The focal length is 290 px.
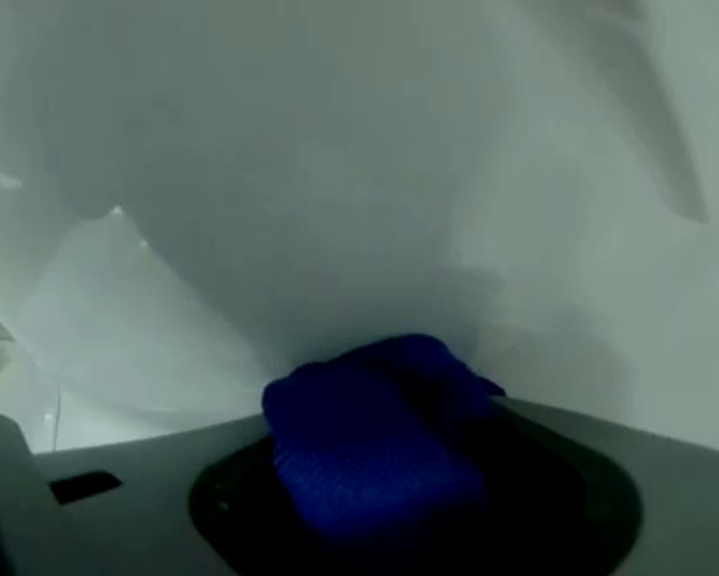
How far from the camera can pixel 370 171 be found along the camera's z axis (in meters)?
0.075

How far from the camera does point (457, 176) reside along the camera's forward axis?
0.246 ft

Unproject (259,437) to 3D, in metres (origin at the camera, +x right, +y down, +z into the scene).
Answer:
(-0.027, 0.039, 0.073)

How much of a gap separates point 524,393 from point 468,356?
0.033 m

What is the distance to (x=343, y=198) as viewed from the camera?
0.077 meters

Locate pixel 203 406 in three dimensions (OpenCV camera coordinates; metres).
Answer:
(-0.055, 0.042, 0.096)

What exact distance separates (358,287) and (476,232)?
0.125 ft

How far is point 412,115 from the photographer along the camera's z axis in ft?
0.229

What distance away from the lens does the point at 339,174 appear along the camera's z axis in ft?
0.246

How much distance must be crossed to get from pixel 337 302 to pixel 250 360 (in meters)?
0.034

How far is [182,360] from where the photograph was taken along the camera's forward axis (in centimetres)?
9.1

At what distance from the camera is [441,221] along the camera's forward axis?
7.9cm

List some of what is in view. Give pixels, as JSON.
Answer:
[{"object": "folded blue cloth", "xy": [362, 457]}]

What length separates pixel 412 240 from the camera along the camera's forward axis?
81 millimetres
